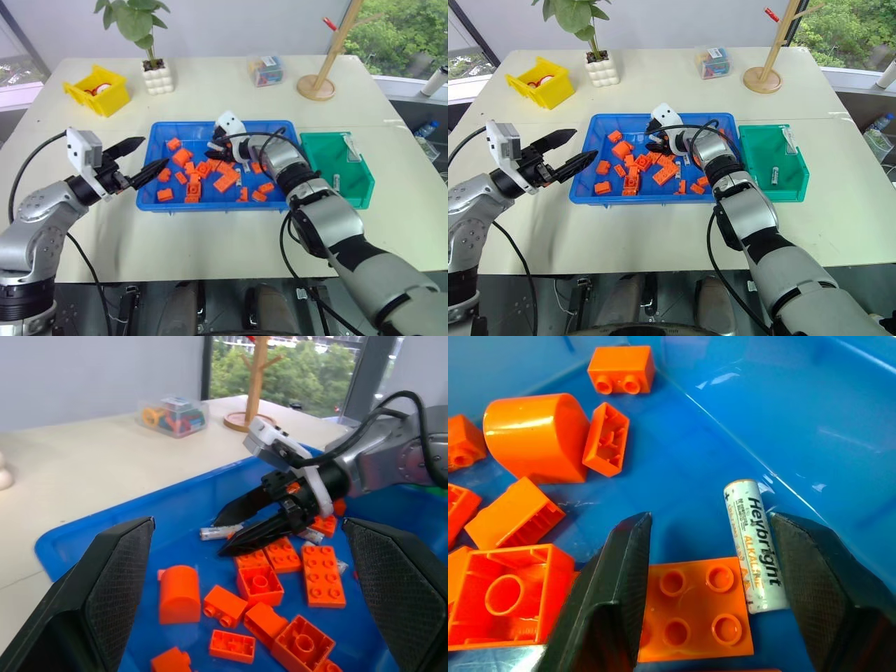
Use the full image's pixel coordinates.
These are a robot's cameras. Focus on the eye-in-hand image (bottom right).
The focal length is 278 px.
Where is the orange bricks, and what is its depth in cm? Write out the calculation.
Pixel: (693, 610)
Edges: (689, 561), (695, 659)
Size in the image = √((695 − 689)² + (659 − 561)²) = 98 px
True size ≈ 3.1 cm
Depth = focal length × true size / size in the image = 278 × 3.1 / 98 = 8.8 cm
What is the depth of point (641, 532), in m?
0.087
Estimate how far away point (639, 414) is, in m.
0.149
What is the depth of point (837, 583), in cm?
6.1
